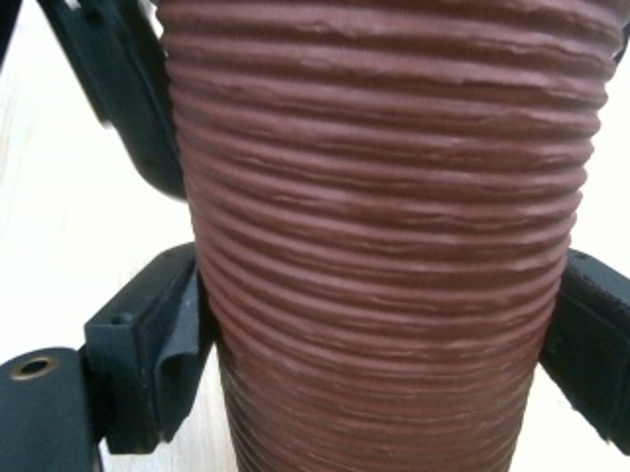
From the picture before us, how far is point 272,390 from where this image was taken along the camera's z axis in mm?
68

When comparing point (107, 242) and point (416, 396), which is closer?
point (416, 396)

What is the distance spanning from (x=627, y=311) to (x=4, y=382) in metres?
0.09

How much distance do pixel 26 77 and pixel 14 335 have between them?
0.21m

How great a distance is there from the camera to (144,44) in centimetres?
6.9

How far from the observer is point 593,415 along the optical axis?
0.07 meters

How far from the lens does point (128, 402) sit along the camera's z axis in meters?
0.06

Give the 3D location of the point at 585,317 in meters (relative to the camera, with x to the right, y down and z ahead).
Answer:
(0.046, 0.014, 0.070)

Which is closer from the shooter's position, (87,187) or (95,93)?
(95,93)

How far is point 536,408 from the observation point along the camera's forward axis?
0.16m

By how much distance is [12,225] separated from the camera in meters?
0.21

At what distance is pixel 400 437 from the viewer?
6.4 cm

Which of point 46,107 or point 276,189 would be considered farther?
point 46,107

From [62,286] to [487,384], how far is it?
18.2cm

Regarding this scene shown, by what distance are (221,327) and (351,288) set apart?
28 millimetres

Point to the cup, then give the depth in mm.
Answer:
(384, 227), 52 mm

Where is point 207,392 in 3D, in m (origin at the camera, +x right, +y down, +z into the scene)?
(-0.040, 0.058, 0.160)

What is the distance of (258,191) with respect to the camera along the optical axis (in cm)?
5.6
